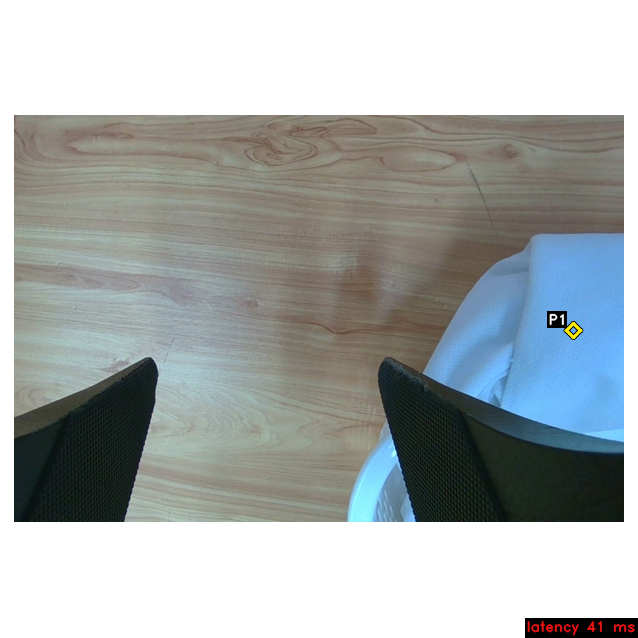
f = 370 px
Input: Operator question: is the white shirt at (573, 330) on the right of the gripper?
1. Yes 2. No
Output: 1
